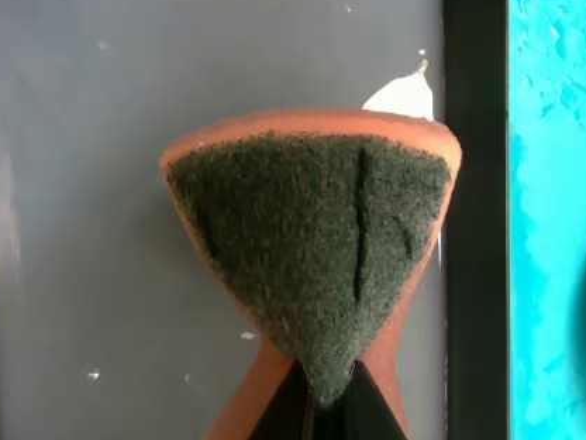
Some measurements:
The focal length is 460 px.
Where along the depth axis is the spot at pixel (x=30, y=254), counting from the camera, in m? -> 0.171
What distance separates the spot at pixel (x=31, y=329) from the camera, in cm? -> 17.3
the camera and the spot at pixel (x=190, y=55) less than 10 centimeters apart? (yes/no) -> no
